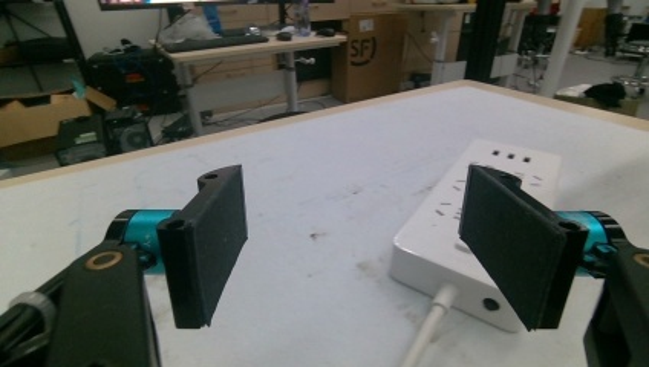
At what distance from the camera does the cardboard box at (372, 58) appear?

8.3 ft

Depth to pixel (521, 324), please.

0.6 ft

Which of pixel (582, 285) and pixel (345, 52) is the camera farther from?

pixel (345, 52)

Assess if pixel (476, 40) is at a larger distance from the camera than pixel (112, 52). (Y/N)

N

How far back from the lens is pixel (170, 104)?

7.9 ft

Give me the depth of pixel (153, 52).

7.6 ft

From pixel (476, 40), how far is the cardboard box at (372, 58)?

4.2 ft

